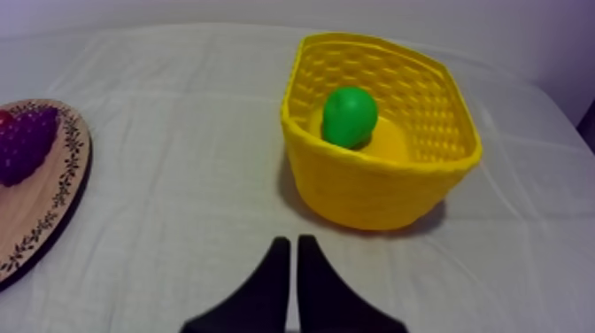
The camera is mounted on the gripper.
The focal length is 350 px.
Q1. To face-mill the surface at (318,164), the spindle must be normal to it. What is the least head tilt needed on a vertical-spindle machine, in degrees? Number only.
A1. 80

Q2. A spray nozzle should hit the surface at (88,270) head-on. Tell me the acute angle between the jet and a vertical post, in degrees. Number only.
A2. 0

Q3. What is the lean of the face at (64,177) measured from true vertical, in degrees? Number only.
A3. 80

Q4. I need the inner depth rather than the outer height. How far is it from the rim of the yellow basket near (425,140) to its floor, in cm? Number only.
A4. 10.1

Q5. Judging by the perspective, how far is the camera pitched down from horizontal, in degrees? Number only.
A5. 46

